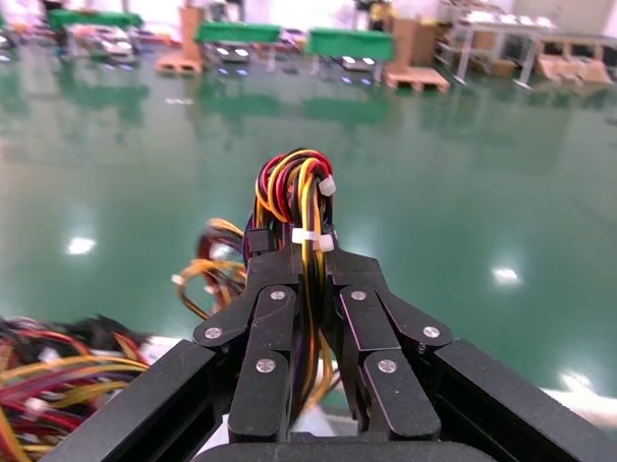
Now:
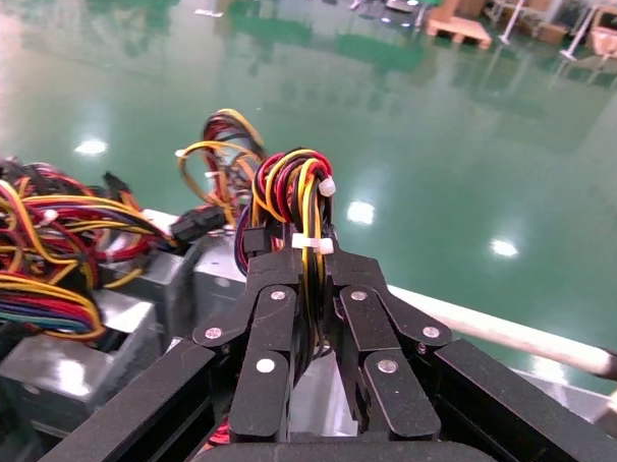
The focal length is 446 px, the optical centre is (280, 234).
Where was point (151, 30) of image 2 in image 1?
[125, 125]
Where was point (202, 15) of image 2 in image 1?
[172, 104]
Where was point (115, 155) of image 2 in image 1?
[104, 254]
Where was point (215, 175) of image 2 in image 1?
[217, 292]
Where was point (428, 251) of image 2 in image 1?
[433, 297]
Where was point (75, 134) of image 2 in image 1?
[63, 239]
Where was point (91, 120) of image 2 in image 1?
[77, 222]
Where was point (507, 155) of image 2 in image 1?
[488, 186]
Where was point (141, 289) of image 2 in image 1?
hidden
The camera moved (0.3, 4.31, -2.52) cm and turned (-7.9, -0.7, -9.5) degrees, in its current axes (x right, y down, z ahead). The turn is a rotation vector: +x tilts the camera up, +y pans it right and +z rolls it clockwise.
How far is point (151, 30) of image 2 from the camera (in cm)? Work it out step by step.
Match in image 1: (125, 125)
Lens distortion: small
Without the rotation = (125, 125) rotated by (7.9, 0.7, 9.5) degrees = (150, 33)
Disparity in y = 33 − 30 = 3 px, too small to triangulate
Depth by eye ≈ 367.8 cm
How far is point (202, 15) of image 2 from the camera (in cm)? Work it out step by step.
Match in image 1: (172, 104)
Lens distortion: small
Without the rotation = (172, 104) rotated by (7.9, 0.7, 9.5) degrees = (201, 18)
Disparity in y = 18 − 15 = 3 px, too small to triangulate
Depth by eye ≈ 421.2 cm
